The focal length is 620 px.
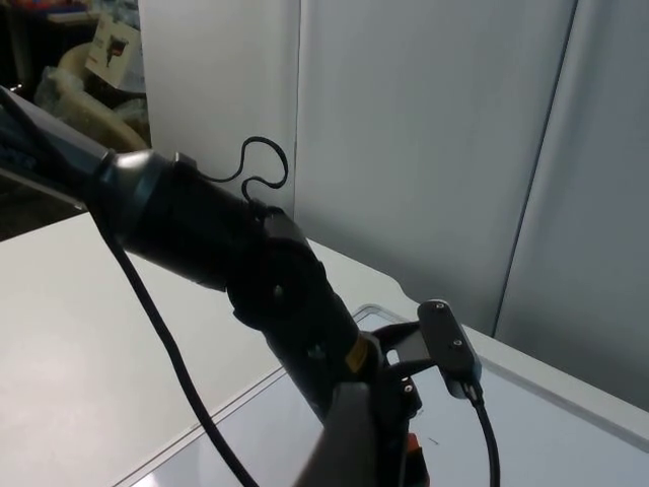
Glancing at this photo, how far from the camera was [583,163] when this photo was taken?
696 millimetres

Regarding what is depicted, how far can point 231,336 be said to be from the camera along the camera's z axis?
0.76 metres

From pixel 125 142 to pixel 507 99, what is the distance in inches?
61.79

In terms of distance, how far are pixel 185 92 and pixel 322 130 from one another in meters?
0.34

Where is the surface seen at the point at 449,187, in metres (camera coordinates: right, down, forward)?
(0.168, -0.099, 0.825)

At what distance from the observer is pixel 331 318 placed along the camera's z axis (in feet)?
1.19

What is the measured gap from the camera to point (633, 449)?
2.064 ft

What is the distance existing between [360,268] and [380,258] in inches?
2.18

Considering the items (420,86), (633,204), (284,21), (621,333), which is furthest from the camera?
(284,21)

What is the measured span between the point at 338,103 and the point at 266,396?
1.475ft

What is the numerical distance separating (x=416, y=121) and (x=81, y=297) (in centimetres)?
49.8

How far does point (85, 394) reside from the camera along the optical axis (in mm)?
664

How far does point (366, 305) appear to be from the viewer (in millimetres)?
820

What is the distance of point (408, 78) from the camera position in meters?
0.81

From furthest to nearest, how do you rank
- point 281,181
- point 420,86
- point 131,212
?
point 281,181 → point 420,86 → point 131,212

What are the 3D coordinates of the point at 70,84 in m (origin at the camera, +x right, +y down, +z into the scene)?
(-0.887, -0.619, 2.188)

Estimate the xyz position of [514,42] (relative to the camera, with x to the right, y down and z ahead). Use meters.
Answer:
(0.213, -0.245, 0.697)

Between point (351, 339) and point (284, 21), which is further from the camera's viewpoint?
point (284, 21)

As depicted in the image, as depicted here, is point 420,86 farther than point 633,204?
Yes

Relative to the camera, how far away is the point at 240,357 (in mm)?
725

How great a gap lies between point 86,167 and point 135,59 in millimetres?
2023

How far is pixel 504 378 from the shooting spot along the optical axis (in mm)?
708

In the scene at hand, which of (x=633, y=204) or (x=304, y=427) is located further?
(x=633, y=204)
